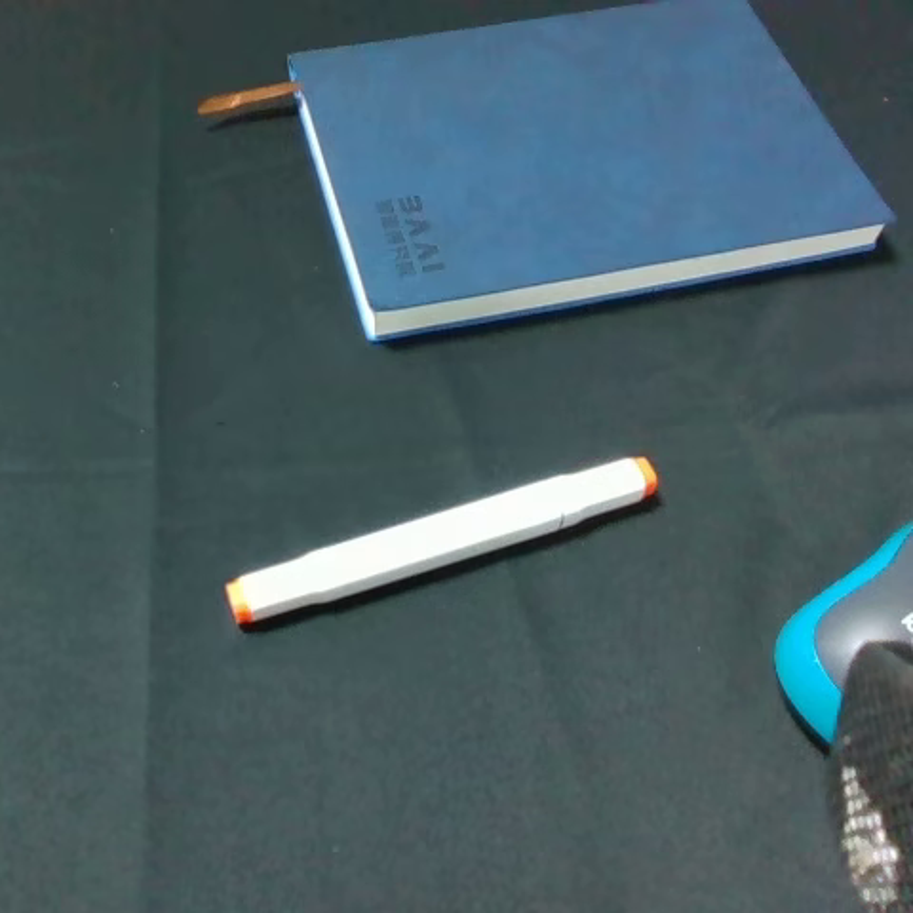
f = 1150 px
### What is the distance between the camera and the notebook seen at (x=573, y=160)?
In camera coordinates, the notebook seen at (x=573, y=160) has a depth of 0.468 meters.

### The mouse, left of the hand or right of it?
Relative to the end effector, the mouse falls on the right.

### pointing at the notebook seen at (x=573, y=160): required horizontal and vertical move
For the TCP to aim directly at the notebook seen at (x=573, y=160), the required in-plane correction is 0.103 meters right and 0.004 meters up.

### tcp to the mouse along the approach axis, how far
Projected onto the approach axis, the distance from the fingertips to the mouse comes to 0.193 meters.

